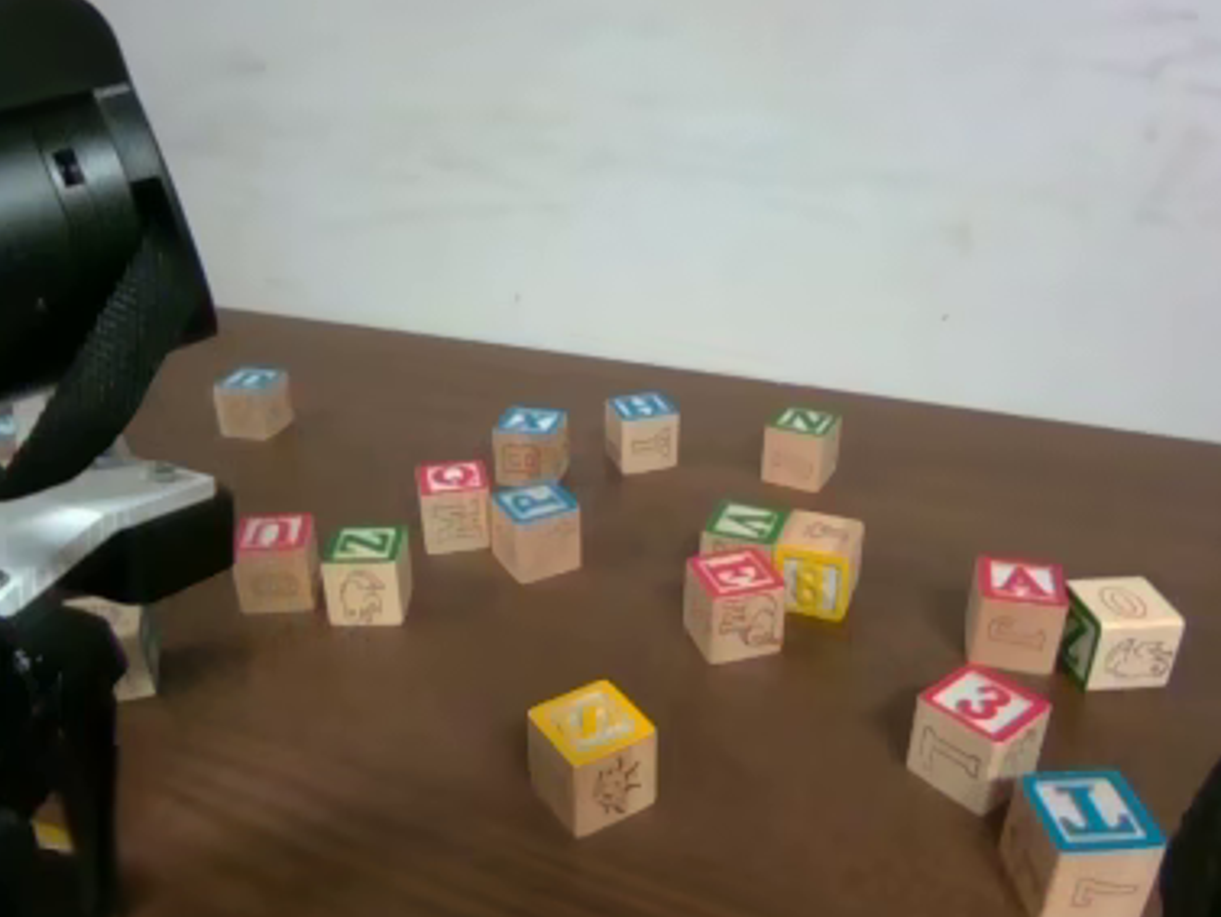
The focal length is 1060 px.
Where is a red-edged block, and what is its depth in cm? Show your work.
Location: (982, 720)
Edges: (948, 794), (1002, 680)
Apparent size = sqrt((1002 - 948)^2 + (794 - 680)^2) = 126 px
Real size ≈ 4.0 cm
Distance from the camera = focal length * real size / apparent size = 1060 * 4.0 / 126 = 33.7 cm
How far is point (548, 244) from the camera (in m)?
0.659
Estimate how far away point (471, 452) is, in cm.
56.7
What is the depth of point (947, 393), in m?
0.601
